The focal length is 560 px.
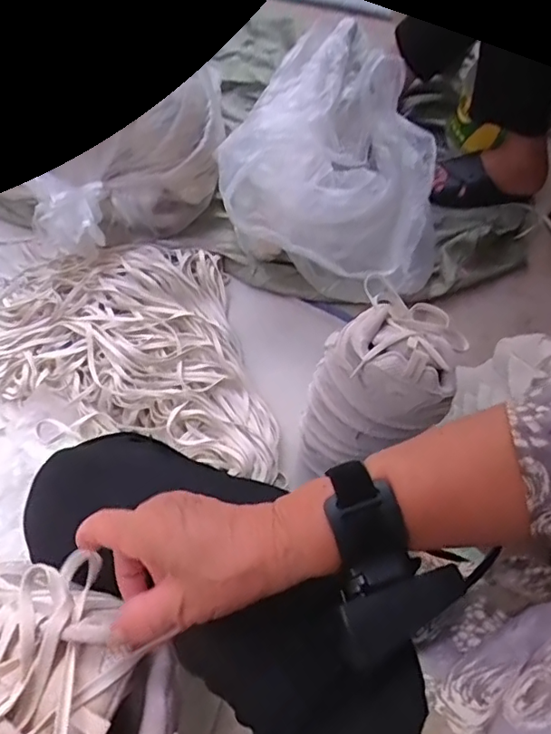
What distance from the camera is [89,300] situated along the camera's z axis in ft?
2.92

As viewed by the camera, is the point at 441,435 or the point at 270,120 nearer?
the point at 441,435

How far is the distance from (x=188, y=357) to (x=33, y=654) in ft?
1.94

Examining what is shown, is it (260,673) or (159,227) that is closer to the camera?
(260,673)

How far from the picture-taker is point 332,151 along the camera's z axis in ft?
2.96

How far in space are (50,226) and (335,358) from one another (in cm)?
51.5

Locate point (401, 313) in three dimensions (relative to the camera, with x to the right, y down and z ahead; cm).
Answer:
(14.4, -6.2, 64.2)

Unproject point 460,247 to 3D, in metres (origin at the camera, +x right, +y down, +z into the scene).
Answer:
(0.344, -0.221, 1.039)

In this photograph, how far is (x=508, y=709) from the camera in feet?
0.71

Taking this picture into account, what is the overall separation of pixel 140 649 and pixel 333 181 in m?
0.73

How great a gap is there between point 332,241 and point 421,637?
0.68 metres

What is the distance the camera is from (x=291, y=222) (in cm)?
88.7

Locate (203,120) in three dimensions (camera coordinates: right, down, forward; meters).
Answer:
(-0.113, -0.385, 0.876)

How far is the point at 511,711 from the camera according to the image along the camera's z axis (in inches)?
8.41

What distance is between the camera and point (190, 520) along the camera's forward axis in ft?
0.98

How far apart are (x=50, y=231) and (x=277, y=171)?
364 millimetres

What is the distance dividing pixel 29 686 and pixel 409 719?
203 mm

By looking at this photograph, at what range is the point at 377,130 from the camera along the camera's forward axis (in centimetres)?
104.9

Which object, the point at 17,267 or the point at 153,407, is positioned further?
the point at 17,267

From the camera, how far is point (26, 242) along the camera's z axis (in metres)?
1.00

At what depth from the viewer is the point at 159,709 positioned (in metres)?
0.32

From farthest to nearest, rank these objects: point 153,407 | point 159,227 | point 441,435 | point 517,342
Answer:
1. point 159,227
2. point 153,407
3. point 517,342
4. point 441,435

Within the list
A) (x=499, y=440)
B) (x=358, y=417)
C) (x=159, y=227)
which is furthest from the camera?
(x=159, y=227)
